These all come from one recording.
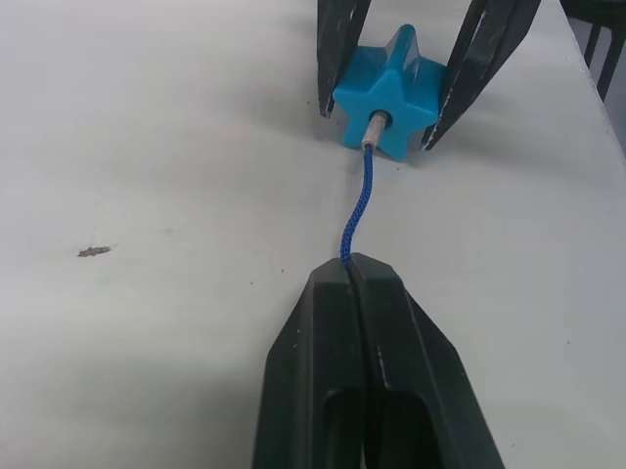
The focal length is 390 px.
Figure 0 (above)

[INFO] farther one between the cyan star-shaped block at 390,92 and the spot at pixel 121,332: The cyan star-shaped block at 390,92.
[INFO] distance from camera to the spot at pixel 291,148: 0.13m.
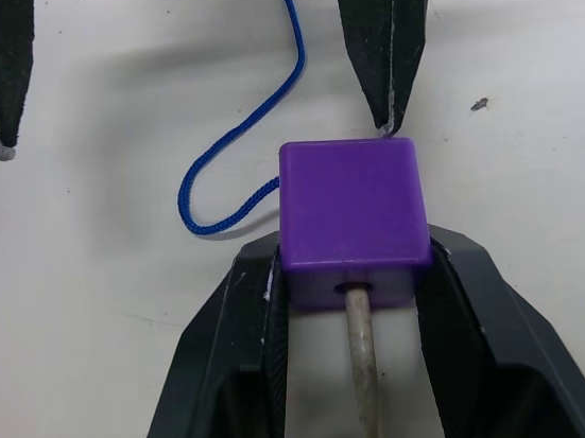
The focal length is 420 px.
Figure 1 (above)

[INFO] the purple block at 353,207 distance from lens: 0.08m.
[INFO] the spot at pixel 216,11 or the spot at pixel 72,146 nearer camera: The spot at pixel 72,146.
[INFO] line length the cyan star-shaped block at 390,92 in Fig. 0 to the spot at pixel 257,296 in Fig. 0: 0.07m.
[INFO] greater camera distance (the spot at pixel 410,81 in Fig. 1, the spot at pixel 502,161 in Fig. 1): The spot at pixel 502,161 in Fig. 1.
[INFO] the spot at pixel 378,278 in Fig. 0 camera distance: 0.08m.
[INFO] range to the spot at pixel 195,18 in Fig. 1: 0.15m.
